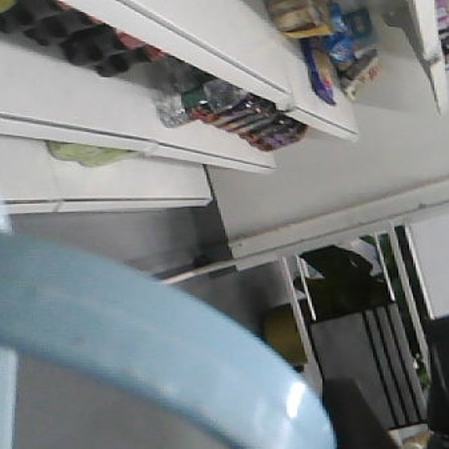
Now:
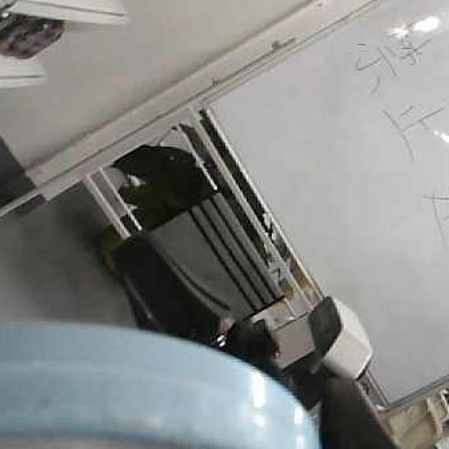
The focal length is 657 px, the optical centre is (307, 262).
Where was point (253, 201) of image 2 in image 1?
[424, 320]
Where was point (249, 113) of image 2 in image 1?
[445, 241]
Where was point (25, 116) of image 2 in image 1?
[244, 196]
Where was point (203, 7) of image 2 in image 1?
[425, 138]
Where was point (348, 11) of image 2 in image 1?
out of view
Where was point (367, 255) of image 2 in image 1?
out of view
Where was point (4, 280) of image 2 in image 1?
hidden
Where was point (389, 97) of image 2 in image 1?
out of view
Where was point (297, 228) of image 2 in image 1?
out of view
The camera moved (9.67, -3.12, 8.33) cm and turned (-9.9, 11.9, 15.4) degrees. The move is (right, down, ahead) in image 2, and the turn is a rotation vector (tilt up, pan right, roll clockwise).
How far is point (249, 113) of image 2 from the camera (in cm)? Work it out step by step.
Same point in image 1: (445, 241)
Lens distortion: small
With the camera's turn undone = (445, 241) rotated by (9.9, -11.9, -15.4) degrees = (284, 110)
Shift in x = 284 - 249 = 35 px
Pixels from centre = 284 - 307 = -23 px
Depth = (focal length * move right - pixels from centre * move ahead) / shift = (657 * 9.67 - (-23) * 8.33) / 35 = (6353.19 - (-191.59)) / 35 = 6544.78 / 35 = 187.0 cm
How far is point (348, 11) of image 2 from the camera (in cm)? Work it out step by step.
Same point in image 1: out of view, so can't triangulate
Estimated depth: about 206.7 cm
